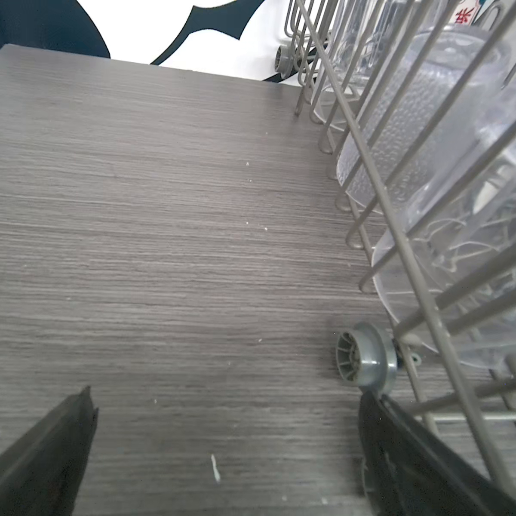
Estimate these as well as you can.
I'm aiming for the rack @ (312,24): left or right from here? right
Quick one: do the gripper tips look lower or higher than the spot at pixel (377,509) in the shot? higher
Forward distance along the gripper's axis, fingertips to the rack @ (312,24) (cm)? 31.7 centimeters
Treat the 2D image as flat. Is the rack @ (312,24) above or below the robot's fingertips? above
